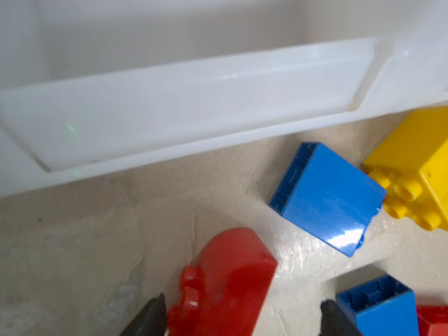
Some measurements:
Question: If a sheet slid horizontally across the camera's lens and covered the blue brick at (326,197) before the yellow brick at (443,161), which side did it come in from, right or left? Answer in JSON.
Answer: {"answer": "left"}

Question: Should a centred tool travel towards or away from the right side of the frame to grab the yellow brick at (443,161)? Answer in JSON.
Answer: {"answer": "towards"}

